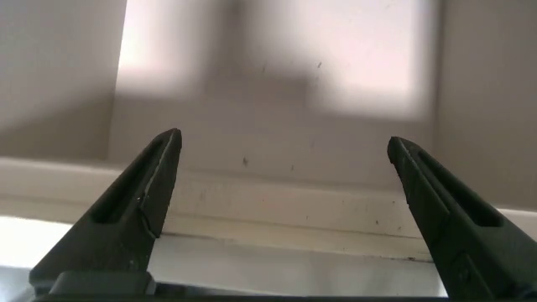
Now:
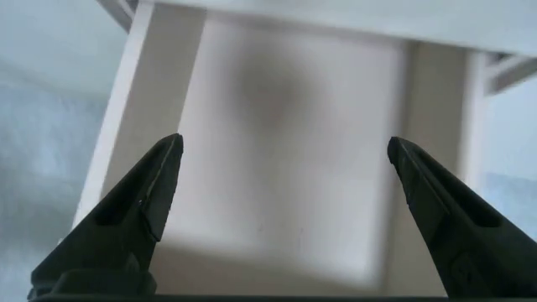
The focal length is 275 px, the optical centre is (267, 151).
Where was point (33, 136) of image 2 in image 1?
out of view
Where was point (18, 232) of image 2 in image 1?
out of view
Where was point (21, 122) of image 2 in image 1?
out of view
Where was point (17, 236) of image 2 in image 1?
out of view
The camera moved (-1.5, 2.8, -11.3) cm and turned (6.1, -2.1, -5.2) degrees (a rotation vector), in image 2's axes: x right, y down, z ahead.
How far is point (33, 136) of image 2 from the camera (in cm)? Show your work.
Same point in image 1: out of view, so can't triangulate
Depth ~ 79.0 cm
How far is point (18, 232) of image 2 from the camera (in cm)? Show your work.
Same point in image 1: out of view, so can't triangulate
Depth ~ 74.6 cm
